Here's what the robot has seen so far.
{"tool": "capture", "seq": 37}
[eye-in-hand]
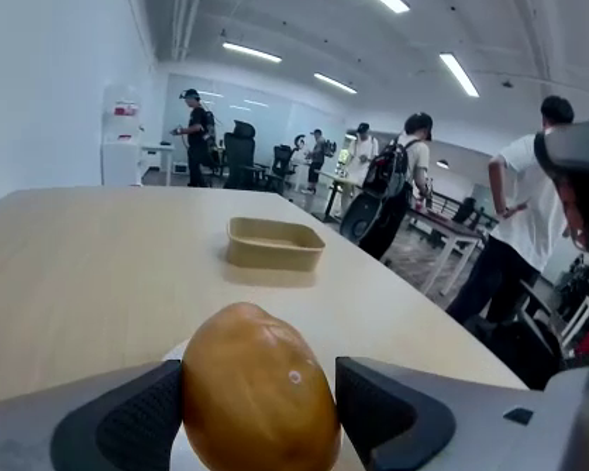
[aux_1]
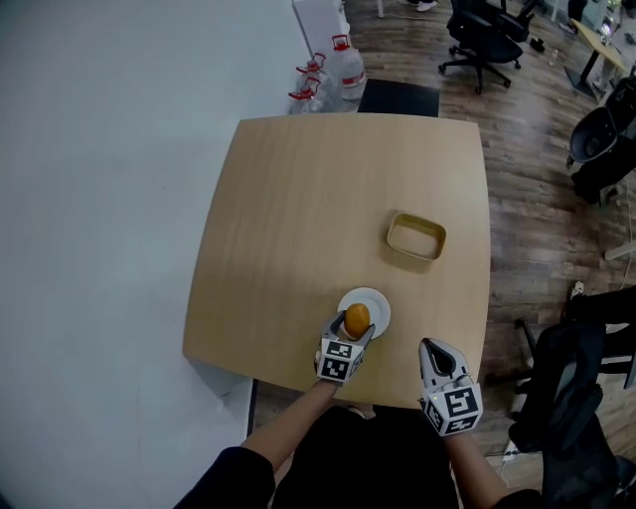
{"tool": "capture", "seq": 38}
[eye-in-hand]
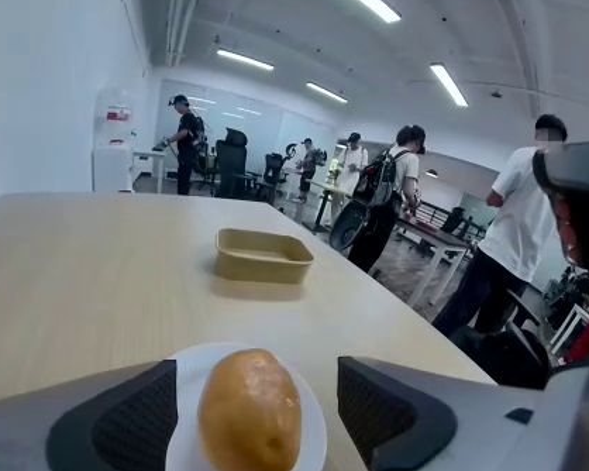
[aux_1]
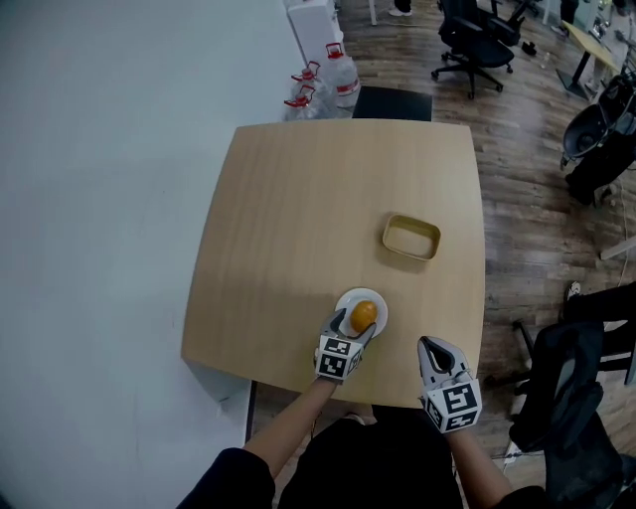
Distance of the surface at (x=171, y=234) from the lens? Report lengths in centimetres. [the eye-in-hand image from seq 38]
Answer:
Around 38.7 centimeters.
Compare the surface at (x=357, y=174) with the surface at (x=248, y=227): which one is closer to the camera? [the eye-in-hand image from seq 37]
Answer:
The closer one is the surface at (x=248, y=227).
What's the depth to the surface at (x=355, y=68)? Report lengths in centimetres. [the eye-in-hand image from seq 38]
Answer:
411.1 centimeters, roughly.
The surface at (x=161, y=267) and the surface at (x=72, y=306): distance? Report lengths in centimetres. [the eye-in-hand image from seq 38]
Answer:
Roughly 13.8 centimeters in a straight line.
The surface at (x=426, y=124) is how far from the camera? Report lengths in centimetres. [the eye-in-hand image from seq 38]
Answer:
That's 402.8 centimeters.
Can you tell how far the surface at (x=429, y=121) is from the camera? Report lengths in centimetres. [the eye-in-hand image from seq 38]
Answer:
Somewhere near 397.2 centimeters.
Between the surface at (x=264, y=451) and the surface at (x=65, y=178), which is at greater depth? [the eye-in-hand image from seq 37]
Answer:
That's the surface at (x=65, y=178).
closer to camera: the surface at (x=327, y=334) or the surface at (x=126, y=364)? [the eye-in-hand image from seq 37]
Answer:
Closer: the surface at (x=126, y=364)
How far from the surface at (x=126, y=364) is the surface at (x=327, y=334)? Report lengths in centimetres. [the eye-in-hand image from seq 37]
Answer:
roughly 20.6 centimeters
